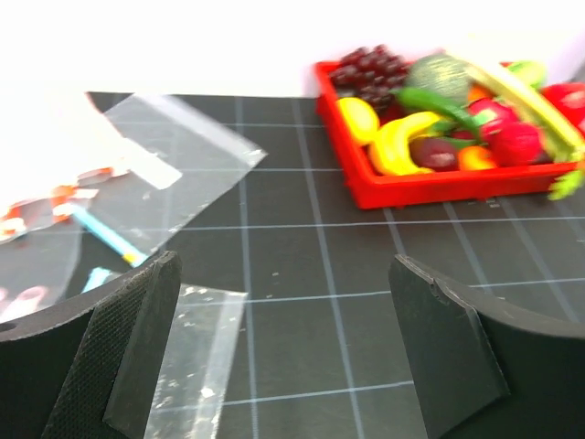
Prompt: What distance separates the surface at (572, 233) from the camera? Answer in a sentence.
Response: The depth at the surface at (572, 233) is 55.5 cm.

Prompt: Please verify whether the lens is less than 30 cm from the surface at (34, 144).
Response: No.

Prompt: For this image, is the camera closer to the surface at (461, 213) or not, when compared with the surface at (137, 386)?
Response: No.

Prompt: How much more distant than the surface at (121, 304) is the surface at (191, 213)? Answer in a sentence.
Response: The extra depth of the surface at (191, 213) over the surface at (121, 304) is 38.8 cm.

Prompt: Estimate the camera's range to the surface at (249, 103). Answer in a sentence.
Response: The estimated depth of the surface at (249, 103) from the camera is 64.9 cm.

Prompt: How far is the surface at (137, 386) away from the surface at (461, 213)? Answer in a sentence.
Response: A straight line from the surface at (137, 386) to the surface at (461, 213) would be 54.2 cm long.

